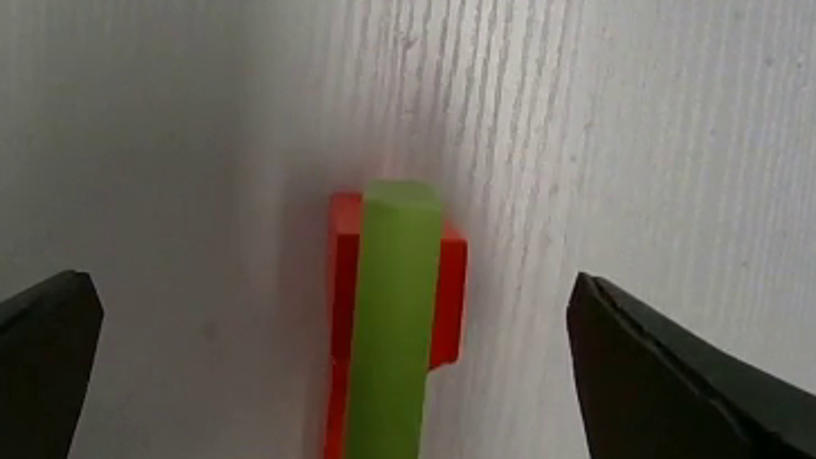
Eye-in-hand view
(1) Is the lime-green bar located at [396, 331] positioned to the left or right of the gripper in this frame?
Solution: Right
